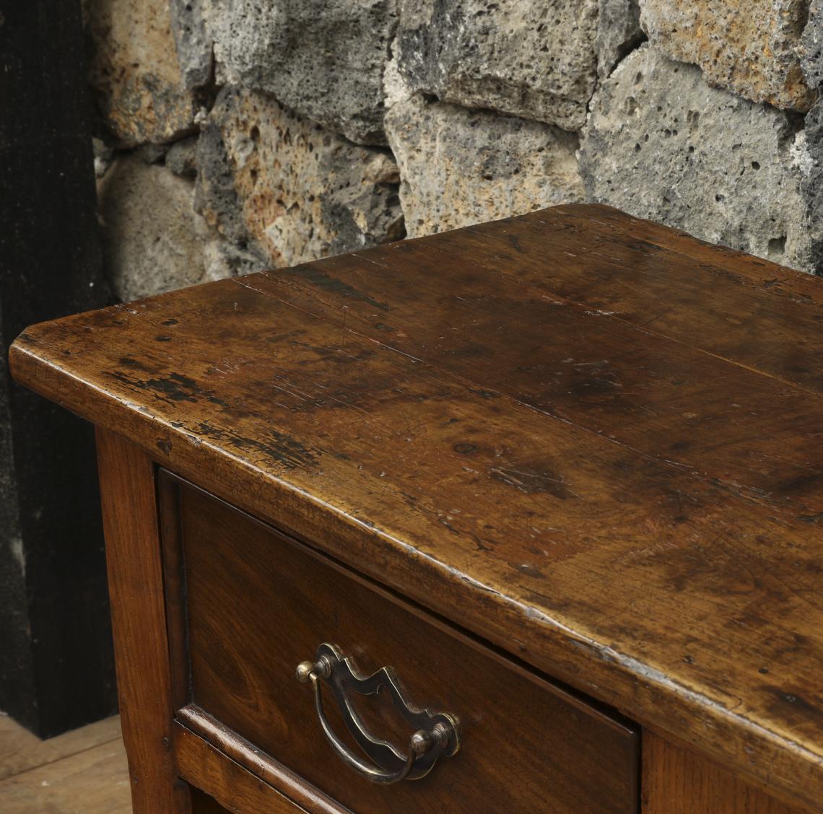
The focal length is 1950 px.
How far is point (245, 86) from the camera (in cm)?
202.1
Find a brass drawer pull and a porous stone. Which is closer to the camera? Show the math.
Brass drawer pull: at (376, 748), depth ≈ 120.4 cm
Porous stone: at (697, 158), depth ≈ 158.9 cm
Depths: 120.4 < 158.9
Closer: brass drawer pull
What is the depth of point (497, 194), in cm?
177.6
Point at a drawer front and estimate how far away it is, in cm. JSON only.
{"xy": [434, 663], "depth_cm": 116.4}
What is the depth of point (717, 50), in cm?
153.9
